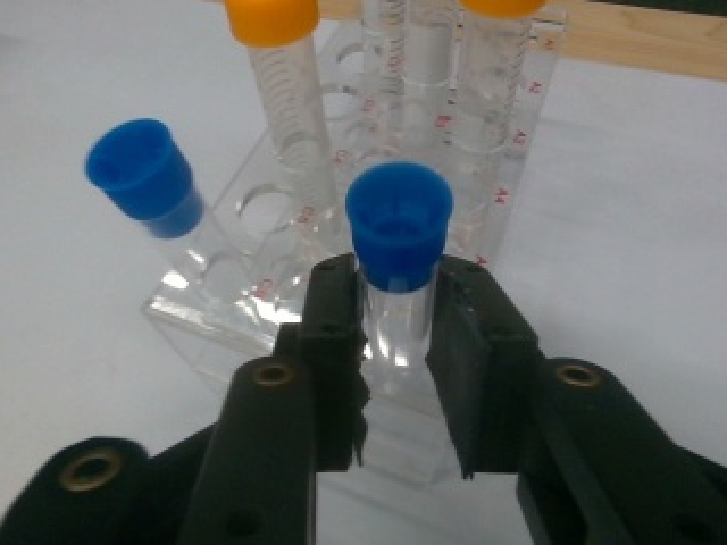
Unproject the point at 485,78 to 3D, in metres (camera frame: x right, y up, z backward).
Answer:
(0.031, 0.050, -0.128)

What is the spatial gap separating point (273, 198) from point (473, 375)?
0.09 m

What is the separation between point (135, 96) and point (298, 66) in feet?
0.69

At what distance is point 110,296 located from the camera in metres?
0.21

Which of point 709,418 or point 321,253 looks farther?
point 709,418

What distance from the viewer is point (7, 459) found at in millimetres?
173

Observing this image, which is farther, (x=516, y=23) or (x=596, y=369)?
(x=516, y=23)

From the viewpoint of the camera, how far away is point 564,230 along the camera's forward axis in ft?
0.71

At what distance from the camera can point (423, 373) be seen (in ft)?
0.32

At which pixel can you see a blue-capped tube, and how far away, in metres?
(396, 244), 0.073 metres

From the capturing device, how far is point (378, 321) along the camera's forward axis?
0.293 ft

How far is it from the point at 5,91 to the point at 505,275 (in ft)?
1.02

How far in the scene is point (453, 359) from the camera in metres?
0.09

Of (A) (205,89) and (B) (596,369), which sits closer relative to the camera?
(B) (596,369)

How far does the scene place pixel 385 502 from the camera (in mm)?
159

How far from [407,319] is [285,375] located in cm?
2.7

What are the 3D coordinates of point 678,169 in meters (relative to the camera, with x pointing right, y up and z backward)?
(0.144, 0.047, -0.230)

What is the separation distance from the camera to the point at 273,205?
144 millimetres
